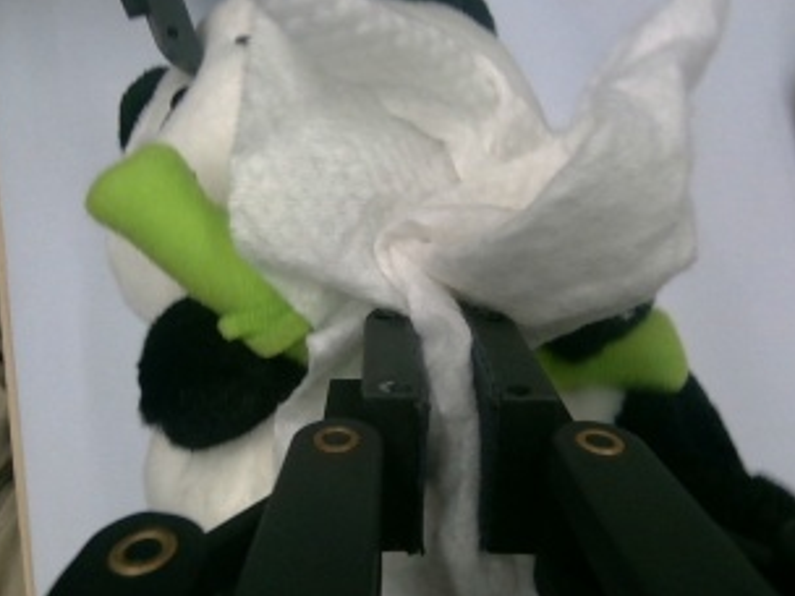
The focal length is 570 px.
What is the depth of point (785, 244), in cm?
24.5
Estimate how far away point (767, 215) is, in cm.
24.9
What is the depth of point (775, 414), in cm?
22.1
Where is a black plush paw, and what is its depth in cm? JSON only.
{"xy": [215, 388], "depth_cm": 10.7}
